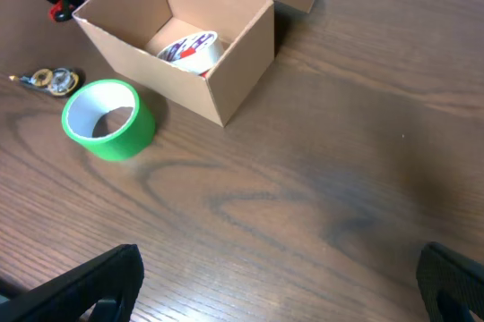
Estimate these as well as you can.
Input: I'm about to grab the green tape roll. How wide is it? No need to be exact. Reply in plain English.
Output: Maybe 0.08m.
Input: Roughly how far is the box located at [130, 27] from the green tape roll located at [106, 95] in the actual scene? No need to be exact. Reply in plain English.
Output: They're about 0.11m apart.
